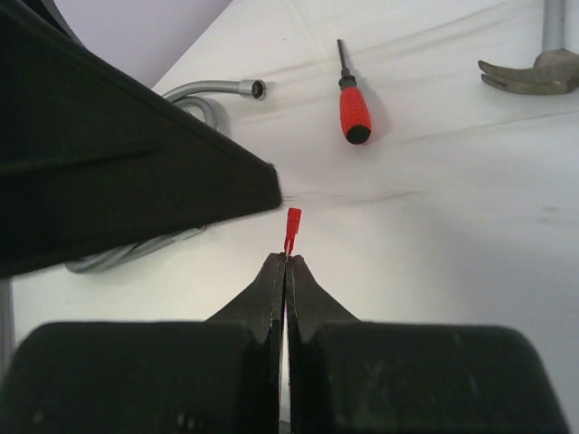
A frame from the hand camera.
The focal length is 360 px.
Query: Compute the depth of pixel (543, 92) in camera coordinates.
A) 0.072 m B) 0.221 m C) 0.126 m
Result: B)
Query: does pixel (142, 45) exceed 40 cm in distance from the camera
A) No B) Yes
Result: B)
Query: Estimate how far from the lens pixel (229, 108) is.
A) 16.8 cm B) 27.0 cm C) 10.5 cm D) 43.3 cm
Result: D)
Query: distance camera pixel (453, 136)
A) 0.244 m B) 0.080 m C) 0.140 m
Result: A)
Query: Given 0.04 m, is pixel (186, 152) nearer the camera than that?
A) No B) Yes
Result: A)
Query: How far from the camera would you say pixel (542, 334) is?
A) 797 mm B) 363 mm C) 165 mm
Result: C)
